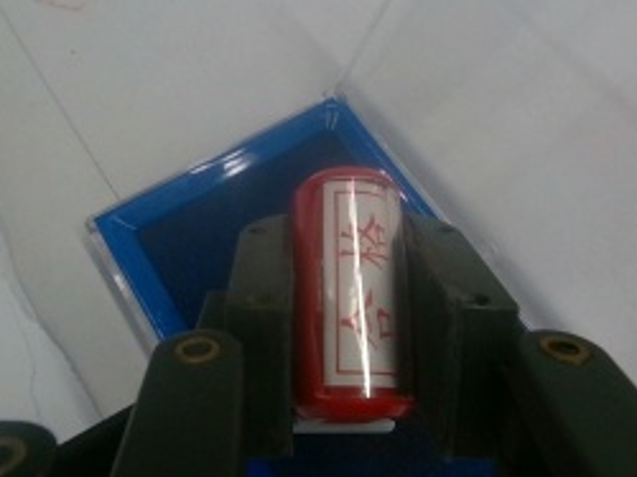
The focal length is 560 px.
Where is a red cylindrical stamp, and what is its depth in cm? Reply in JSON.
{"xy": [352, 388], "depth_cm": 8.3}
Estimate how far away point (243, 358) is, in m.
0.069
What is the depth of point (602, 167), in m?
0.187
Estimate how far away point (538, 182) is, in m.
0.183
